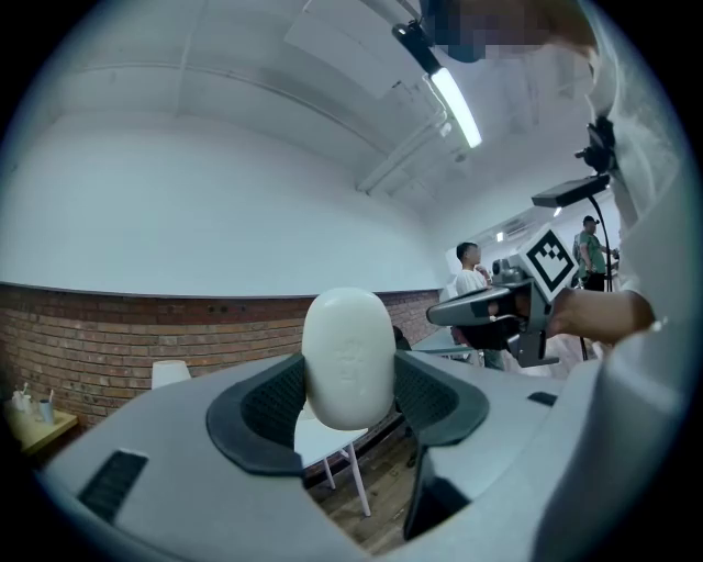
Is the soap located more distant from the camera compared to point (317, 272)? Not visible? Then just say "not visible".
No.
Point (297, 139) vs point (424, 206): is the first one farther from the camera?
No.
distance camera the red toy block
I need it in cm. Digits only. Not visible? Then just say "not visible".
not visible
